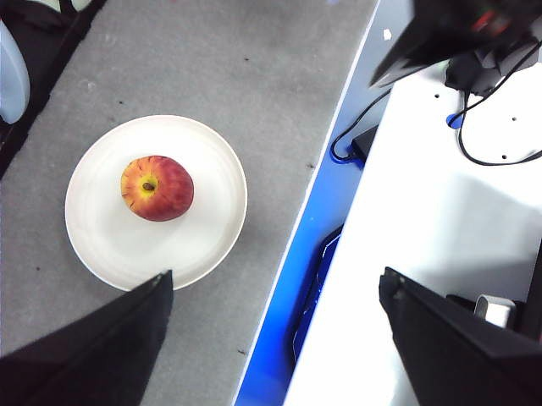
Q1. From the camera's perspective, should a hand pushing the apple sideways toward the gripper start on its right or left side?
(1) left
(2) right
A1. 1

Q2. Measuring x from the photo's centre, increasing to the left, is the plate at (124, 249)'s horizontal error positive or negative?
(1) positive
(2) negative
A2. 1

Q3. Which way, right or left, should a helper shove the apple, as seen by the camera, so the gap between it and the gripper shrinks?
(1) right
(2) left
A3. 1

